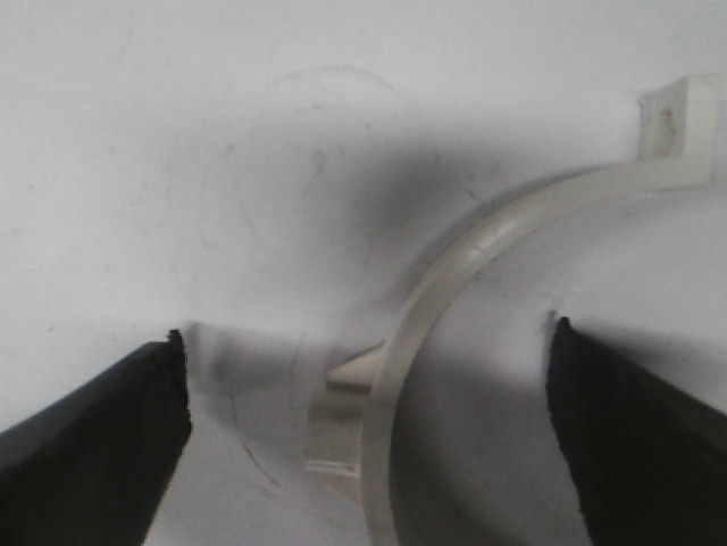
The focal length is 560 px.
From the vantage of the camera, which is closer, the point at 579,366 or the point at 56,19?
the point at 579,366

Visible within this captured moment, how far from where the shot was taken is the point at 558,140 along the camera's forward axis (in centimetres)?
12.3

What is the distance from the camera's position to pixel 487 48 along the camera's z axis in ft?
0.41

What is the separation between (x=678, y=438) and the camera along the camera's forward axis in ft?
0.24

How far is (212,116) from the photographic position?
0.13 metres

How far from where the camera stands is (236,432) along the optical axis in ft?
0.43

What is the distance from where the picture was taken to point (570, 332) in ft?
0.37

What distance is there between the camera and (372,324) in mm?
127

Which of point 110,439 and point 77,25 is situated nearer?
point 110,439

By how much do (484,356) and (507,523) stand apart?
0.04m

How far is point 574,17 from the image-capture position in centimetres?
12.2

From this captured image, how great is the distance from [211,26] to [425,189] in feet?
0.20

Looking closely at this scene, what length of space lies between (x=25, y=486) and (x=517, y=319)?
0.313ft

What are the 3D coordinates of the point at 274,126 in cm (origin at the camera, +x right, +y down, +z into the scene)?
(-2.1, -2.8, 12.8)

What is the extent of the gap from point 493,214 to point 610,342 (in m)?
0.04

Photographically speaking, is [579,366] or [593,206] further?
[593,206]

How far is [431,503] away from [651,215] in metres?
0.08

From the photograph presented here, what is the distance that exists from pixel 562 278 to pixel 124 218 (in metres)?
0.10

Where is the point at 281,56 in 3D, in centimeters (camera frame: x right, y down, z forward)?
(-1.9, -4.4, 12.7)

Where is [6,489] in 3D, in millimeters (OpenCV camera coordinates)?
(-38, 26, 60)

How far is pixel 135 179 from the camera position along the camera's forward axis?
131 mm
